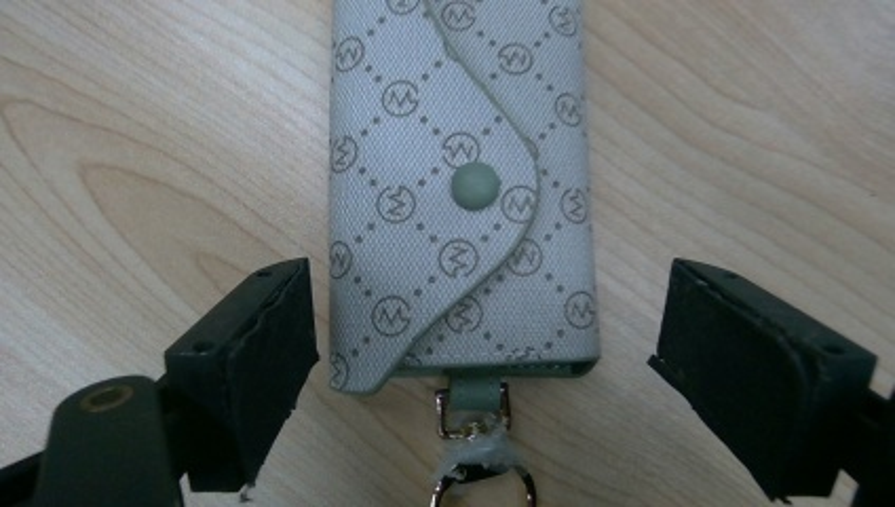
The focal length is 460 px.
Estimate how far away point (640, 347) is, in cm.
12.4
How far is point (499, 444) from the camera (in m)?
0.113
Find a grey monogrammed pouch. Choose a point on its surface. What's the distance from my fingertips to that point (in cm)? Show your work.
Where the fingertips would meet: pixel (483, 279), depth ≈ 11.2 cm
Grey monogrammed pouch: pixel (461, 292), depth ≈ 9.6 cm
Forward = object depth - fingertip depth = 9.6 - 11.2 = -1.6 cm
Right of the fingertips ≈ -0.6 cm
Down from the fingertips ≈ 0.2 cm
Total distance = √(forward² + right² + down²) = √((-1.6)² + (-0.6)² + 0.2²) = 1.7 cm
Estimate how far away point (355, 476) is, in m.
0.117
